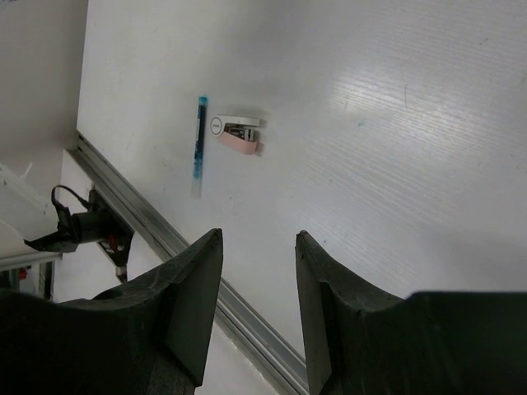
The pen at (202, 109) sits 33.2cm from the gripper's fingertips.
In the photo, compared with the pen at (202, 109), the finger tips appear lower.
